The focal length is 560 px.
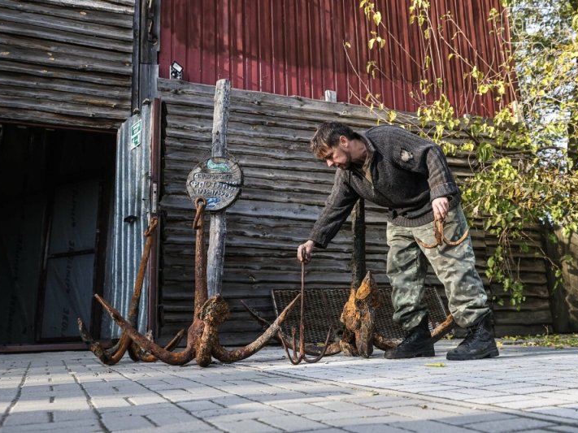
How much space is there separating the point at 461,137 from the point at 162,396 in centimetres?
792

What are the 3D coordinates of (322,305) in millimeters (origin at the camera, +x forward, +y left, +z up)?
(7660, -453, -1215)

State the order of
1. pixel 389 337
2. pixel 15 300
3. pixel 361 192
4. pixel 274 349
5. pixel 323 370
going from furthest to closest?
1. pixel 15 300
2. pixel 389 337
3. pixel 274 349
4. pixel 361 192
5. pixel 323 370

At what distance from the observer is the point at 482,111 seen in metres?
9.84

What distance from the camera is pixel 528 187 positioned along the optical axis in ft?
23.4

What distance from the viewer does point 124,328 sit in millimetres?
3878

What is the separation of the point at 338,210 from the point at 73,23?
194 inches

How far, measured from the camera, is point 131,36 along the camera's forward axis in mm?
7636

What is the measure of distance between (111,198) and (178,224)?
2.03 meters

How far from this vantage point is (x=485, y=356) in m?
4.03

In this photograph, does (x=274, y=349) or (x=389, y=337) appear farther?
(x=389, y=337)

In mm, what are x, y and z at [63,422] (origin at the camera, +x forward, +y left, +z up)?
(2055, 812, -745)

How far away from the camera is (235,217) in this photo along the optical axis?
7603 mm

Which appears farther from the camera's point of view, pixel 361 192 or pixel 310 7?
pixel 310 7

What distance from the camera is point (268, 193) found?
7.93 meters

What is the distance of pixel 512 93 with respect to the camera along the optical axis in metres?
10.2

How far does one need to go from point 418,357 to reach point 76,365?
111 inches

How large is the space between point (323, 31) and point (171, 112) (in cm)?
282

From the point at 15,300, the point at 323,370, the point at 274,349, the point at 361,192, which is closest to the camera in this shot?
the point at 323,370

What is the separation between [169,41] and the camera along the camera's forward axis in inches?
306

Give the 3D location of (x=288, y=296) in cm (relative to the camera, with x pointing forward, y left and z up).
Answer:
(764, 1, -108)

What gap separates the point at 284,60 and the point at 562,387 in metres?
6.81

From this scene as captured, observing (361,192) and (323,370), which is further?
(361,192)
